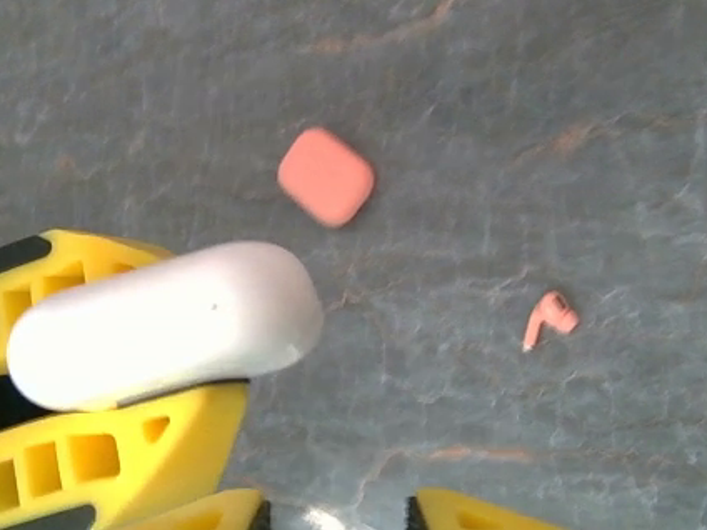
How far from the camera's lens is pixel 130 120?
48.6 cm

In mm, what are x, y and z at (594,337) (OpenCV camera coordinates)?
(121, 37, 331)

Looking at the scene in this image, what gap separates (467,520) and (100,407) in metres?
0.081

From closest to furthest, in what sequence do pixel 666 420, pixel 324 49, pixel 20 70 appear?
pixel 666 420, pixel 324 49, pixel 20 70

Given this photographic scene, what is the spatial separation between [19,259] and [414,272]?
25.5cm

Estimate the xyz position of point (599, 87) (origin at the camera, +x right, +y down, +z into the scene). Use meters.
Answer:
(0.129, -0.093, 0.346)

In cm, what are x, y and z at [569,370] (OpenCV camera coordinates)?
(11.0, 5.4, 33.3)

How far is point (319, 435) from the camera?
1.270ft

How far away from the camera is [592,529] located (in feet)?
1.047

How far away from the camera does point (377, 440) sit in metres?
0.371

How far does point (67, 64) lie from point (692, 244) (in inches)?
18.64

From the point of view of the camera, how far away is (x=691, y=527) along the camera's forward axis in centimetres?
30.2

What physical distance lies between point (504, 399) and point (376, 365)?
0.075 meters

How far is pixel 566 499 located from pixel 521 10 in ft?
0.866

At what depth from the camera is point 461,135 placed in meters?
0.375

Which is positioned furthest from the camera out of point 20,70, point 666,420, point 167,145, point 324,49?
point 20,70

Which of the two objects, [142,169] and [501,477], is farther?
[142,169]

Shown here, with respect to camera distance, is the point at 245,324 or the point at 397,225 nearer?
the point at 245,324

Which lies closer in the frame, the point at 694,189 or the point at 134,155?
the point at 694,189

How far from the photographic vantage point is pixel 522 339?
34.5cm

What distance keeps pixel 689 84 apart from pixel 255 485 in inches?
12.98

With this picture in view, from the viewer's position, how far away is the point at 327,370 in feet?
1.279

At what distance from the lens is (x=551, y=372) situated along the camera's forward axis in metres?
0.337
